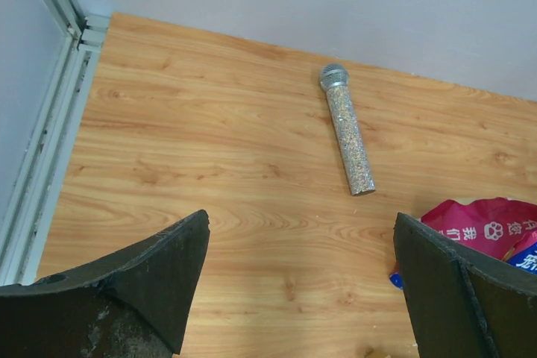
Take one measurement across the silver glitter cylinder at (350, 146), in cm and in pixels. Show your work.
Actual size ≈ 22.6 cm
Endpoints: (330, 63), (362, 193)
Apparent size = sqrt((362 - 330)^2 + (193 - 63)^2) = 134 px
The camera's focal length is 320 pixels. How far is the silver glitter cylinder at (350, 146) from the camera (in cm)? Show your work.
Distance from the camera = focal length * actual size / apparent size = 320 * 22.6 / 134 = 54.0 cm
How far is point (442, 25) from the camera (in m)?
0.528
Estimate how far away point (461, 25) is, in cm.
52.6
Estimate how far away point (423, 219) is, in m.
0.490
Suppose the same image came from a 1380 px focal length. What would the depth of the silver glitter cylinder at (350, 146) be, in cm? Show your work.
Distance from the camera = focal length * actual size / apparent size = 1380 * 22.6 / 134 = 232.7 cm
